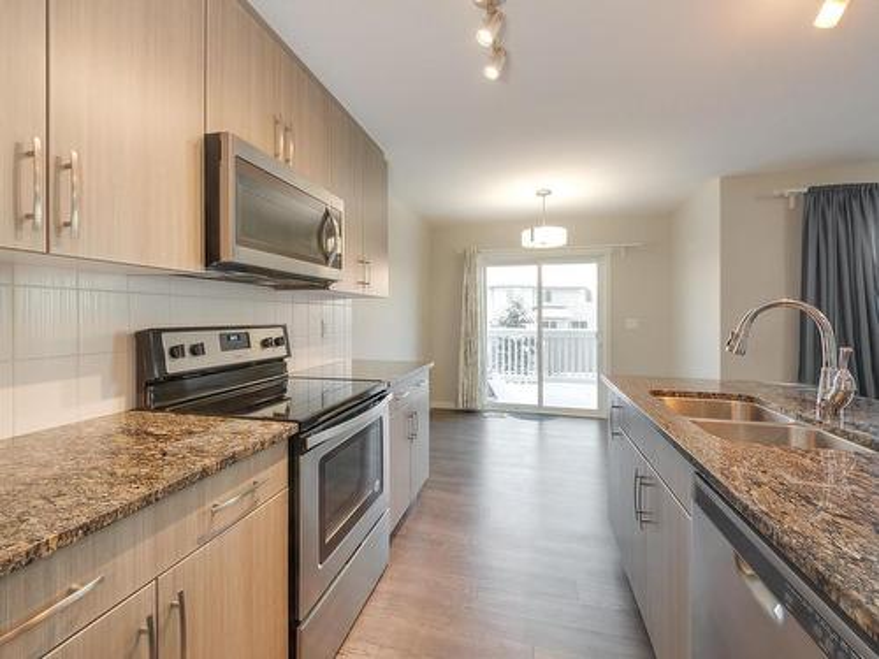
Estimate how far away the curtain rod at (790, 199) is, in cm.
332.2
